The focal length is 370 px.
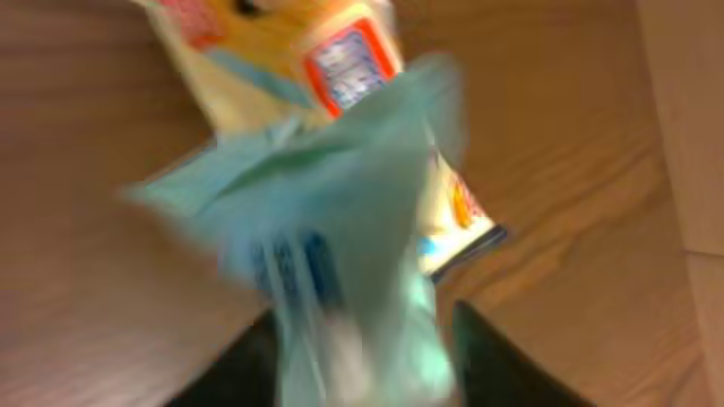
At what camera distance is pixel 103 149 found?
18.4 centimetres

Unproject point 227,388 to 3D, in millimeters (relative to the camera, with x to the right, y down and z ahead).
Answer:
(-22, 31, 61)

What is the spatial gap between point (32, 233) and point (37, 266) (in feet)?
0.052

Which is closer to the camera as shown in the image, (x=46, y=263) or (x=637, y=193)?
(x=46, y=263)

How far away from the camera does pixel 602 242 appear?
34.1 cm

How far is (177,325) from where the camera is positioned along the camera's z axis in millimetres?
197

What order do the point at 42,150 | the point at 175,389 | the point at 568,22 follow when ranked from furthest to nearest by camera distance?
1. the point at 568,22
2. the point at 175,389
3. the point at 42,150

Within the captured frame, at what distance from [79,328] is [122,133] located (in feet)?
0.326

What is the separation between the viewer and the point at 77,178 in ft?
0.588

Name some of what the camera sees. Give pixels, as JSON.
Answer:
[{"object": "blurred light blue packet", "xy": [338, 215]}, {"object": "yellow snack bag", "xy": [338, 45]}]

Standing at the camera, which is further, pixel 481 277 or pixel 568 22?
pixel 568 22

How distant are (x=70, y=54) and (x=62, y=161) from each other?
0.052 metres

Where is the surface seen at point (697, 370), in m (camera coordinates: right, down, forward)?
(0.377, 0.188, 0.406)

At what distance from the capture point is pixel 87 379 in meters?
0.181

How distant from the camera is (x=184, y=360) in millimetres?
199

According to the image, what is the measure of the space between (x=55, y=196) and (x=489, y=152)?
27.3 cm

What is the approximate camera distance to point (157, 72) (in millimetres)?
193

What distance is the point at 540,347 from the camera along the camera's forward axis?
0.308m
